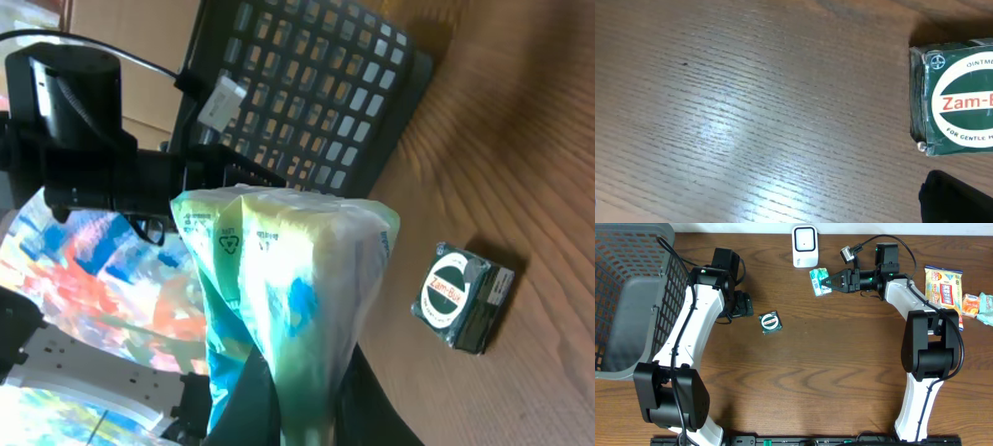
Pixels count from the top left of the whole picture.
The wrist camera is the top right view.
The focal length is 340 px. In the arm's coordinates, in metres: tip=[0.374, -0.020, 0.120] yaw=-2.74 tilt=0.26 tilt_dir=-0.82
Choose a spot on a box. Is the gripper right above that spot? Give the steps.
Box: at (978, 95)
Where the gripper would land: (769, 81)
Error right in the image: about 0.116 m
Error up in the image: about 0.004 m
Image right, in the arm's axes = (cos(yaw), sin(yaw)) = (cos(-2.74), sin(-2.74)) = (-0.920, -0.391)
Image up, in the arm's axes = (-sin(yaw), cos(yaw)) = (0.391, -0.920)
Move = error right * image right + error up * image up = 0.116 * (-0.920, -0.391) + 0.004 * (0.391, -0.920) = (-0.105, -0.049) m
Goal = tip + move = (0.374, -0.020) + (-0.105, -0.049) = (0.269, -0.069) m
Length of the move = sqrt((-0.105)^2 + (-0.049)^2) = 0.116 m
Lined up (within 0.02 m)? 0.116 >= 0.02, so no
